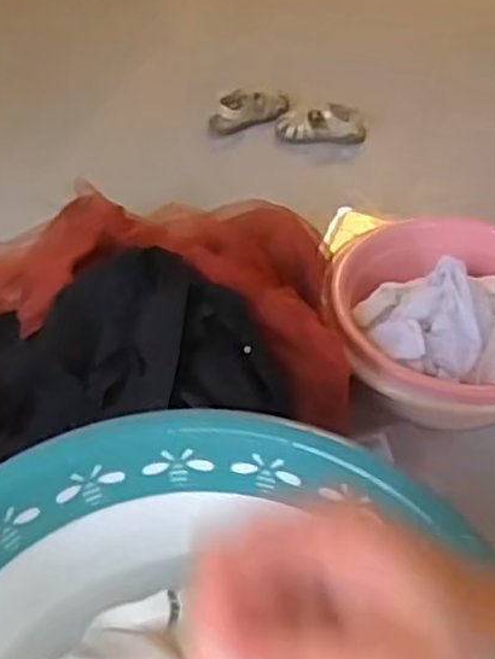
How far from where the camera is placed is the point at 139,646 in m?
0.28

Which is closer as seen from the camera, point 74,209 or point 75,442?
point 75,442

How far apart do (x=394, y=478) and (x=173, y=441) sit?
0.449 ft

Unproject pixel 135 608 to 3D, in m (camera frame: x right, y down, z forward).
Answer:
(-0.067, 0.169, 0.474)

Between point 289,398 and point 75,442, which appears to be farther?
point 289,398

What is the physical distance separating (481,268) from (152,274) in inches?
17.90

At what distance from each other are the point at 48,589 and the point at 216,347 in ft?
1.05

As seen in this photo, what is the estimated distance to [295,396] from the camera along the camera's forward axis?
2.603ft

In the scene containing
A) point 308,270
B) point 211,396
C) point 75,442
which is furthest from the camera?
point 308,270

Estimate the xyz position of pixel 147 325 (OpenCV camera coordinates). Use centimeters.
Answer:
(-10.4, -0.4, 82.4)

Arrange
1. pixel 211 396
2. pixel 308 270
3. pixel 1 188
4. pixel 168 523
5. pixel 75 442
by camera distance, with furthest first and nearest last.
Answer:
pixel 1 188 > pixel 308 270 > pixel 211 396 > pixel 168 523 > pixel 75 442

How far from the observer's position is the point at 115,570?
1.723 feet

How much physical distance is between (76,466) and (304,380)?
346 mm

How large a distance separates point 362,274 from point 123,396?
1.230ft

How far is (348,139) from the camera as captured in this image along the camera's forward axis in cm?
140.6

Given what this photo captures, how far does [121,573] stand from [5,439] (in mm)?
402

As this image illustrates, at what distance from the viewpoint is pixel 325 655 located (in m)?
0.21

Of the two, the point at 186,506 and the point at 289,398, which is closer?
the point at 186,506

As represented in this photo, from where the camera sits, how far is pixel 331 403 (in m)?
0.80

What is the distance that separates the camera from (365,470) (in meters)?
0.48

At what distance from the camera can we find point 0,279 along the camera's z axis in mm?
1067

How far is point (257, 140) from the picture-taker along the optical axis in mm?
1438

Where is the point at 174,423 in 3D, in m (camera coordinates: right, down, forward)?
(-0.046, 0.059, 0.495)
